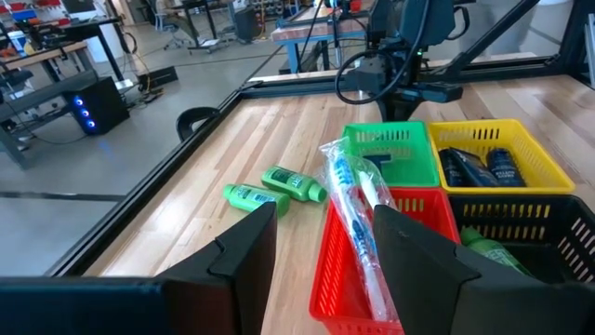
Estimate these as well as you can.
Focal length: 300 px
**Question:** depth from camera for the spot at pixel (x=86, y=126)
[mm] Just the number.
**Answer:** 3248

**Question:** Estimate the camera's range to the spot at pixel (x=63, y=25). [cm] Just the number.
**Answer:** 324

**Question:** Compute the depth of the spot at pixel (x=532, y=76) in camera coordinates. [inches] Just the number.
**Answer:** 25

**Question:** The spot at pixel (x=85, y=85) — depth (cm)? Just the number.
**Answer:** 323

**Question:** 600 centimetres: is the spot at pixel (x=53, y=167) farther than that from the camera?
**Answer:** nope

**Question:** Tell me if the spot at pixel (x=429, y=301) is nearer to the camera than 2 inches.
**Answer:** nope

